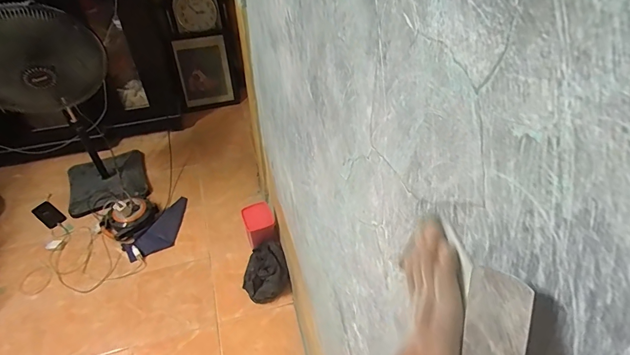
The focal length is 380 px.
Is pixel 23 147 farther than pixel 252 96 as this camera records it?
Yes

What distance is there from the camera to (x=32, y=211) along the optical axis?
175.0 centimetres

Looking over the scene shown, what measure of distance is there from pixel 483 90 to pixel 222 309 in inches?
57.67

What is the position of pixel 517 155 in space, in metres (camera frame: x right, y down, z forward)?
(0.103, -0.011, 0.191)

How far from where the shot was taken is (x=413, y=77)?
27.5 centimetres

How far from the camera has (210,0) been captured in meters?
2.254

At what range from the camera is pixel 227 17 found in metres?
2.347

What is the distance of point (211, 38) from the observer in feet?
7.644

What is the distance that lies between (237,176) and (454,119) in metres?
1.846

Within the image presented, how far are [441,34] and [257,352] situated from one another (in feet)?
4.503

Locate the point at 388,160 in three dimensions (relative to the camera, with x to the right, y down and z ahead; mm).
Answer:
(68, -16, 343)

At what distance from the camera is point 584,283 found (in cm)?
16.9

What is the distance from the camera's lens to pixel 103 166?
1957mm

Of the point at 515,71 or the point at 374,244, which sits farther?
the point at 374,244

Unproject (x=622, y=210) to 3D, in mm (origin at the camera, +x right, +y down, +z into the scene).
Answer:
(119, 13, 145)

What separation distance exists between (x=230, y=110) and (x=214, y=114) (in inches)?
4.32

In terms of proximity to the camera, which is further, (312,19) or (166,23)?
(166,23)

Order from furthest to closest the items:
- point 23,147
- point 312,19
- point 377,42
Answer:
point 23,147 > point 312,19 > point 377,42

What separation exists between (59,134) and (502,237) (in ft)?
7.244

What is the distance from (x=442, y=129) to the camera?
25.1cm

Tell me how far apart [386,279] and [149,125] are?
2.156 meters

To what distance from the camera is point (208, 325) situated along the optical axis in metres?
1.435

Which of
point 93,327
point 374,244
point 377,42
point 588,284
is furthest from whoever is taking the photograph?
point 93,327
